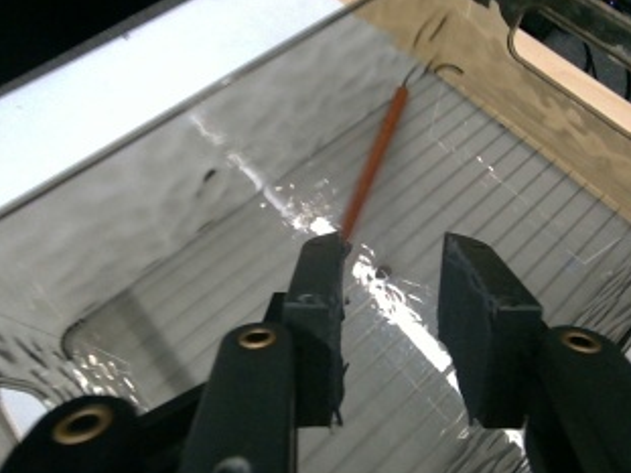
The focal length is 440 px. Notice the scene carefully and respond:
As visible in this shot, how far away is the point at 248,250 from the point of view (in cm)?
21.5

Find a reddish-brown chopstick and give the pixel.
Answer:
[374,165]

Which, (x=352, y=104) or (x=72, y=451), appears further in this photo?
(x=352, y=104)

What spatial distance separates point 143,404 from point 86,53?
22.2 centimetres

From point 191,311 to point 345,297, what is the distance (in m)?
0.07

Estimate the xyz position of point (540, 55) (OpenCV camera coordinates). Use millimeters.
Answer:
(116, -94, 219)

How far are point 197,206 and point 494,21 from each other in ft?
0.58

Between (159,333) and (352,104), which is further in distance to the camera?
(352,104)

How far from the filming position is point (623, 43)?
0.18 metres

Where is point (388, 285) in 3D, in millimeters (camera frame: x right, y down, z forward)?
(34, 22, 202)

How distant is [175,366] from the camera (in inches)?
7.60

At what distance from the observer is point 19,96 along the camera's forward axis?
270 millimetres

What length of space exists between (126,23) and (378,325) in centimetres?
25.8

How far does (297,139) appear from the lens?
22.0 centimetres

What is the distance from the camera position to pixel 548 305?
19.1 cm

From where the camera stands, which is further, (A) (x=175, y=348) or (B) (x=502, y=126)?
(B) (x=502, y=126)

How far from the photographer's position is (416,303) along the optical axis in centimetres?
19.7

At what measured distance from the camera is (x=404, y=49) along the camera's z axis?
229mm
